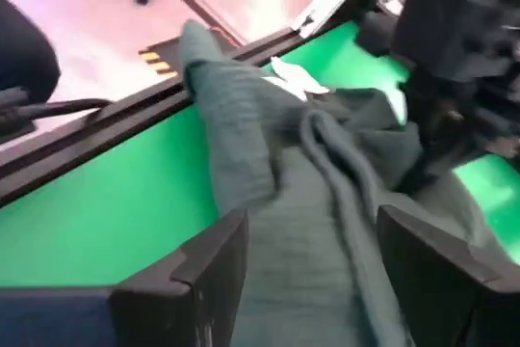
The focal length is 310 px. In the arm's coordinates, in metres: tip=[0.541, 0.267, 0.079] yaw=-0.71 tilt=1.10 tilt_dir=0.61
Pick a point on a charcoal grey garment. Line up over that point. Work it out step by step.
Charcoal grey garment: pixel (313, 158)
Where the gripper would land: (240, 289)
Gap right in the image ~ 0.032 m
Gap up in the image ~ 0.079 m
Image right, in the arm's axes = (cos(yaw), sin(yaw)) = (cos(-0.71), sin(-0.71)) = (0.758, -0.652)
Image up, in the arm's axes = (-sin(yaw), cos(yaw)) = (0.652, 0.758)
Move = gap right * image right + gap up * image up = 0.032 * (0.758, -0.652) + 0.079 * (0.652, 0.758) = (0.076, 0.039) m
Target = tip + move = (0.541, 0.267) + (0.076, 0.039) = (0.617, 0.306) m
Distance to move = sqrt(0.076**2 + 0.039**2) = 0.085 m
Lined up before the move (within 0.02 m)? 0.085 >= 0.02, so no
